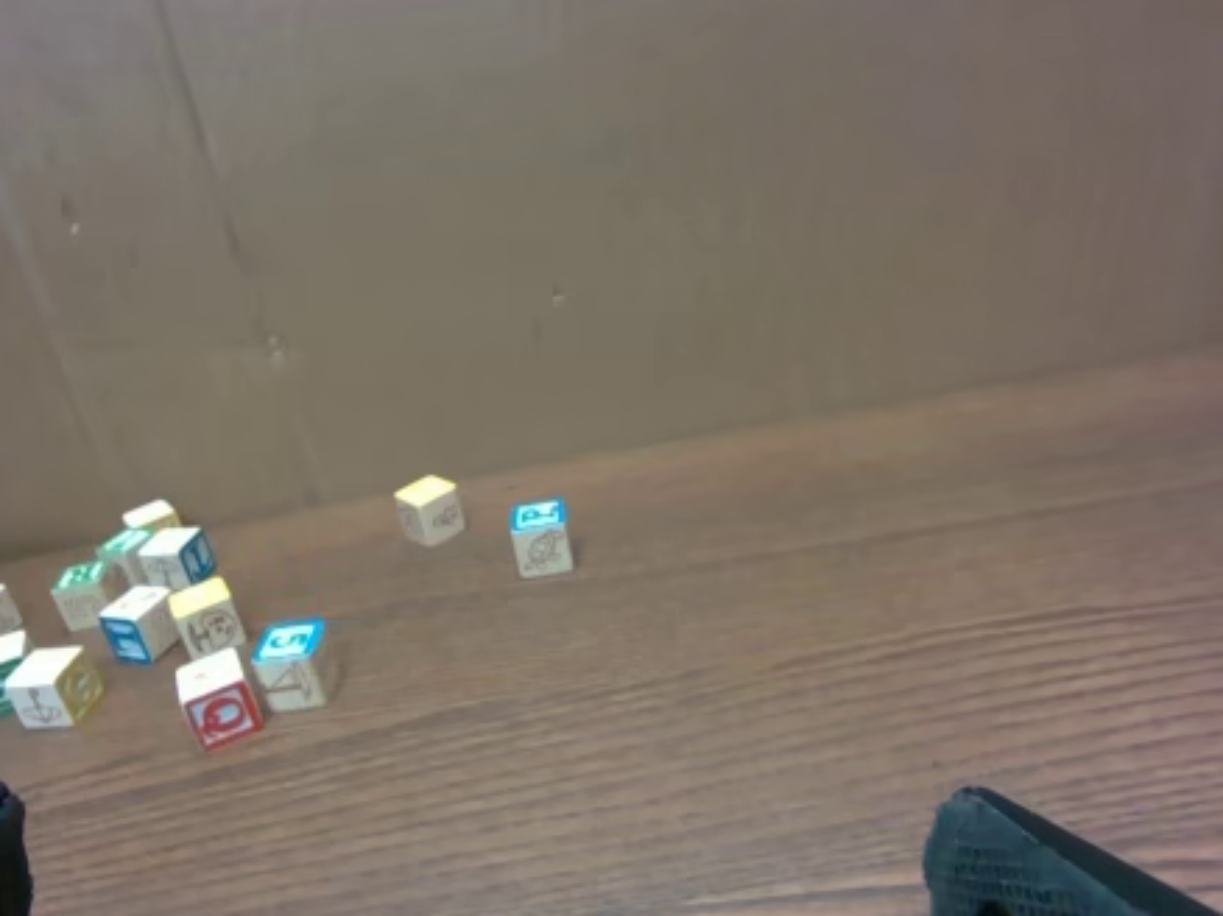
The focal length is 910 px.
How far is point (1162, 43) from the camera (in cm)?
50.1
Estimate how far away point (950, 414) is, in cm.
55.6
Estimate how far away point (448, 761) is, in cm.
37.7
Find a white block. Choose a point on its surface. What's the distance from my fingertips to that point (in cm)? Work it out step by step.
Where the fingertips would meet: at (498, 831), depth ≈ 9.5 cm
White block: at (138, 618), depth ≈ 48.5 cm
Ahead = object depth − fingertip depth = 48.5 − 9.5 = 39.0 cm
Right of the fingertips ≈ -19.4 cm
Down from the fingertips ≈ 3.0 cm
Total distance = √(ahead² + right² + down²) = √(39.0² + (-19.4)² + 3.0²) = 43.7 cm
